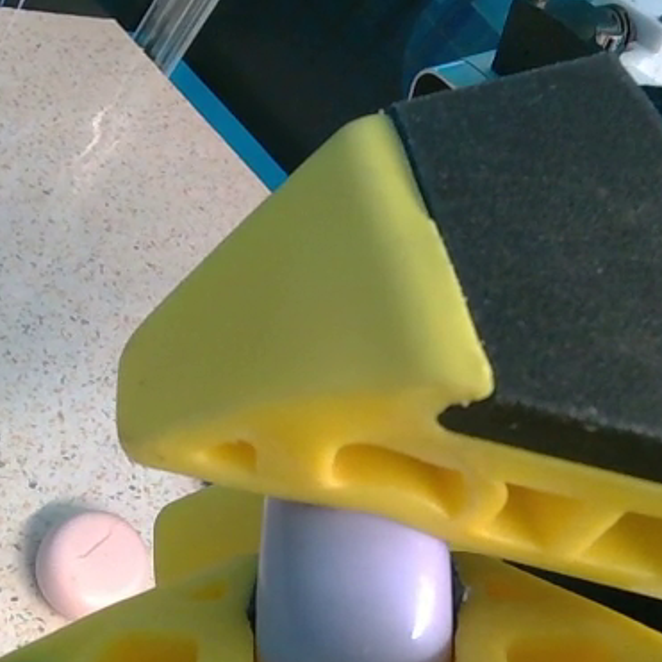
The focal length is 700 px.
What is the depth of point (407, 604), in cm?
6.3
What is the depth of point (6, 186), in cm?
43.2
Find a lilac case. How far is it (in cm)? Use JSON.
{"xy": [355, 630], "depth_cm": 6.1}
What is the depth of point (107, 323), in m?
0.418
